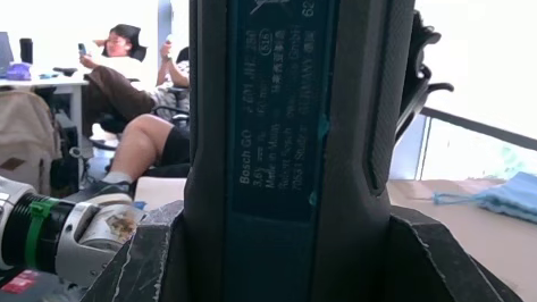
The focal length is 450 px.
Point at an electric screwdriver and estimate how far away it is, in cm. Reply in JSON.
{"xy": [301, 33], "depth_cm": 6.2}
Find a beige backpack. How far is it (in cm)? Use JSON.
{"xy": [1, 132], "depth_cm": 112.4}
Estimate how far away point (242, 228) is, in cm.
7.3
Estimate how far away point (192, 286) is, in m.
0.08
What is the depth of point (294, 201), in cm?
7.0
